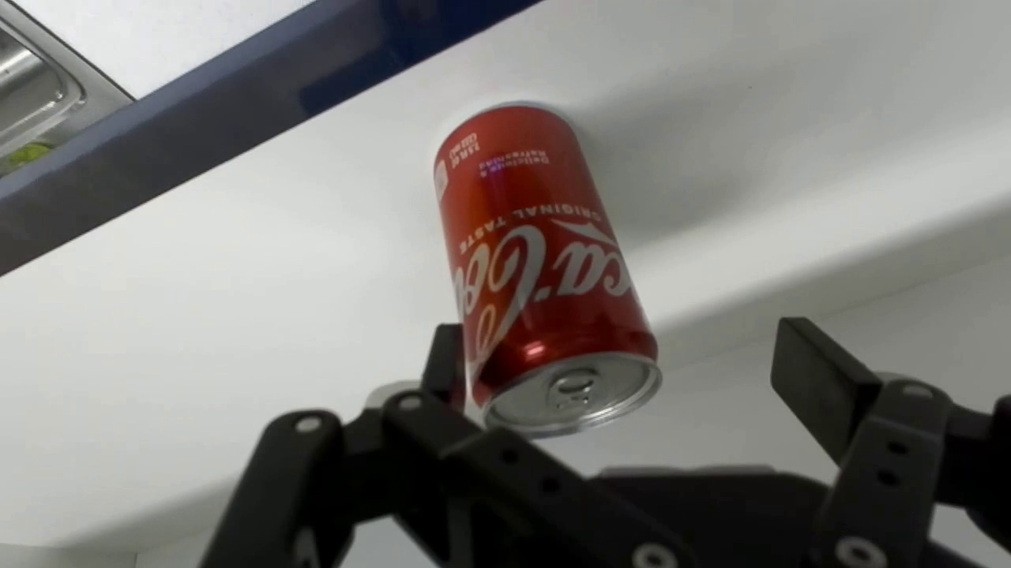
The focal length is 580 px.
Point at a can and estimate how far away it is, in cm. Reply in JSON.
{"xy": [538, 205], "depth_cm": 18.3}
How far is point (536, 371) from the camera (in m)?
0.160
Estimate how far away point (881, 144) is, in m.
0.268
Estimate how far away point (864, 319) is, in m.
0.398
